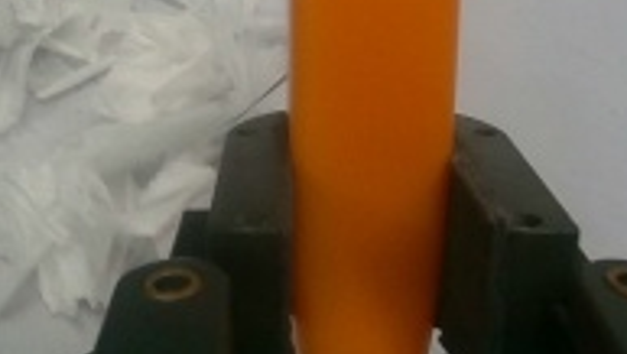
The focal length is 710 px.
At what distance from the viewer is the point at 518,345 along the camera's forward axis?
7.8 cm

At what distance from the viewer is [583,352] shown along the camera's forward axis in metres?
0.070

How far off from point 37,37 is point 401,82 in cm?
21.3

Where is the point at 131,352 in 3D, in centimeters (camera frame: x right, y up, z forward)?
(-1.6, -1.5, 6.2)

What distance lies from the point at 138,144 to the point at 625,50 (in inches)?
6.52

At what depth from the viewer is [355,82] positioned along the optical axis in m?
0.088

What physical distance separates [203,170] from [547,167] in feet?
0.355

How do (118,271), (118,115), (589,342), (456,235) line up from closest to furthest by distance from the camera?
1. (589,342)
2. (456,235)
3. (118,271)
4. (118,115)

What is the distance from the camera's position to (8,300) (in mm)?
221

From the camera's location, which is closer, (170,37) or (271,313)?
(271,313)

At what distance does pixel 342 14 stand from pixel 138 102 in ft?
0.565

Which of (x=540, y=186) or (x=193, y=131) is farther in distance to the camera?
(x=193, y=131)

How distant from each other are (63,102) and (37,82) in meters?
0.015

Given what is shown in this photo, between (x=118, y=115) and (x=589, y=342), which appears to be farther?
(x=118, y=115)

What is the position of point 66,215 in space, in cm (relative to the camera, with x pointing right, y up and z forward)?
(-8.1, -1.3, 23.1)

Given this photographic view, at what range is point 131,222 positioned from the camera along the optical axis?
0.745 feet

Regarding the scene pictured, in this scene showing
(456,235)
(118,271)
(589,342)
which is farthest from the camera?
(118,271)

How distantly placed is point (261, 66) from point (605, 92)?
0.375 ft

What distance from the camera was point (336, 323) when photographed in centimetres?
9.6

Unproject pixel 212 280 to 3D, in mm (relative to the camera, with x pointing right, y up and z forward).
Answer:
(-10, -11, 73)

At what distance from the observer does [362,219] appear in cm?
9.2

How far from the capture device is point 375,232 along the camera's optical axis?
0.303ft

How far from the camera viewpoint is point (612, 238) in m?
0.209
